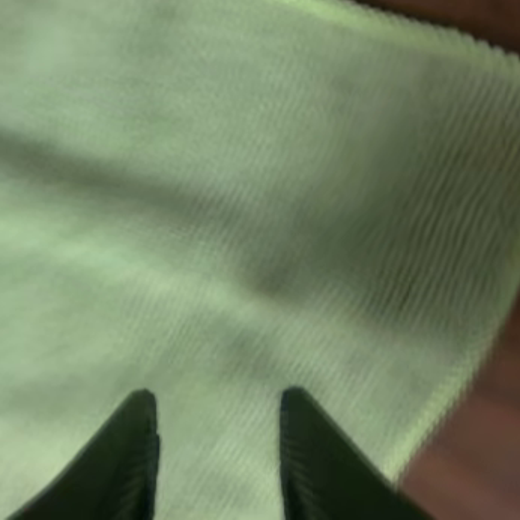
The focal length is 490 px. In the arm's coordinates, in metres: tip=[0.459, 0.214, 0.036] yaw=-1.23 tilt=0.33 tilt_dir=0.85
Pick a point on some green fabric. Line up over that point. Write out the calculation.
Green fabric: at (194, 188)
Spot straight below the gripper: (239, 345)
Error right in the picture: about -0.013 m
Error up in the picture: about 0.045 m
Picture right, in the arm's axes = (cos(yaw), sin(yaw)) = (cos(-1.23), sin(-1.23)) = (0.334, -0.942)
Picture up, in the arm's axes = (-sin(yaw), cos(yaw)) = (0.942, 0.334)
Move = error right * picture right + error up * picture up = -0.013 * (0.334, -0.942) + 0.045 * (0.942, 0.334) = (0.038, 0.027) m
Goal = tip + move = (0.459, 0.214) + (0.038, 0.027) = (0.497, 0.241) m
Distance to move = sqrt(0.038^2 + 0.027^2) = 0.047 m
Lined up already (within 0.02 m)? 0.047 >= 0.02, so no
